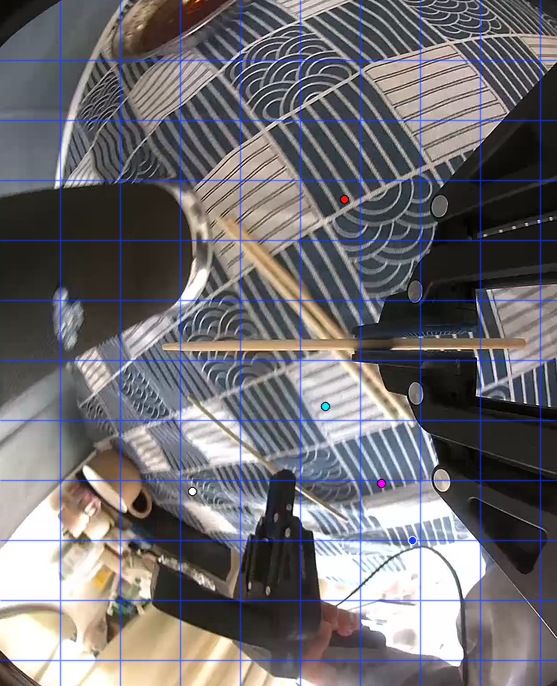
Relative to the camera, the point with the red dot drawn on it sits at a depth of 5.6 inches.
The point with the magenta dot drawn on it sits 8.4 inches from the camera.
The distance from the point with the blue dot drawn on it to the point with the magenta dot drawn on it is 4.6 inches.
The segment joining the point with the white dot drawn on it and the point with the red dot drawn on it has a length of 15.1 inches.
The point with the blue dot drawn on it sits 9.1 inches from the camera.
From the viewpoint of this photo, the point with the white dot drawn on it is 13.3 inches away.
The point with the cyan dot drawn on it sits 8.0 inches from the camera.
